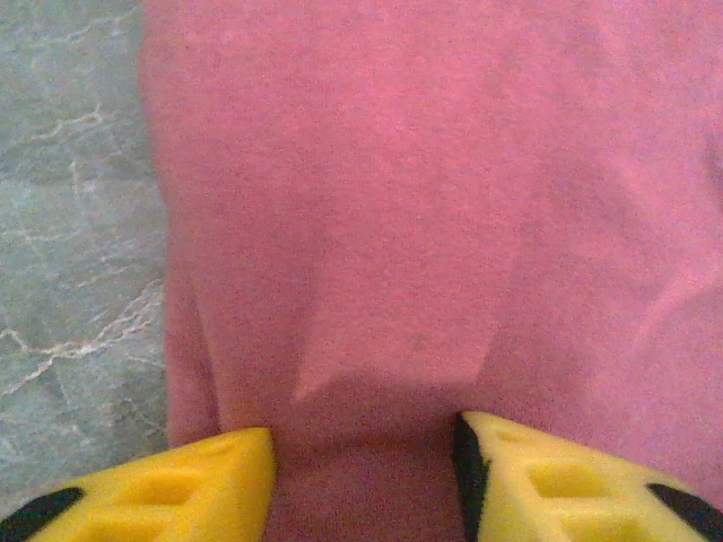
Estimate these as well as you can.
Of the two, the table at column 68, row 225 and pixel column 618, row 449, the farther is pixel column 618, row 449.
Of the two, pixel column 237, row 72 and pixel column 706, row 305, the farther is pixel column 706, row 305.
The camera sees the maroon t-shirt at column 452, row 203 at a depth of 113 millimeters.
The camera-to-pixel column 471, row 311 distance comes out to 111 millimeters.
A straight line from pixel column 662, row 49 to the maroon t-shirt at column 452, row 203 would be 77 millimeters long.
